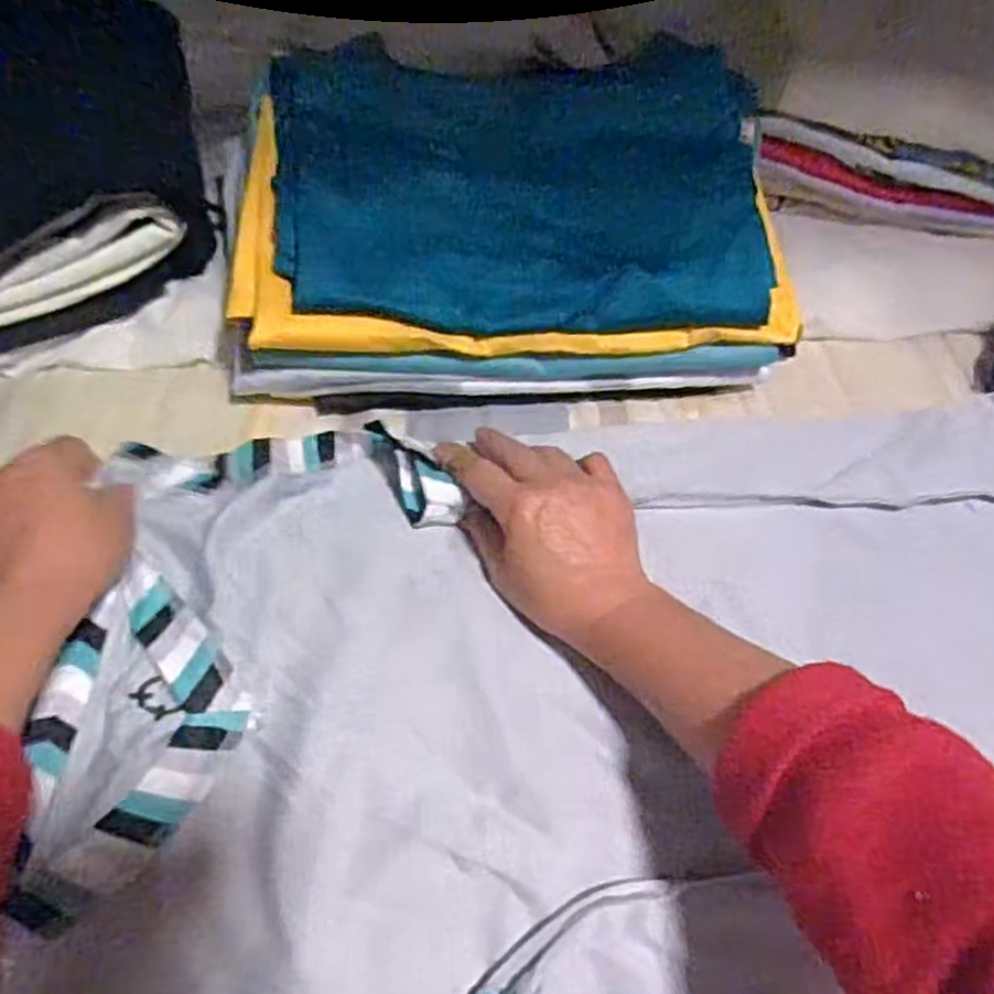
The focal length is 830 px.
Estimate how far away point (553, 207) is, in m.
0.542
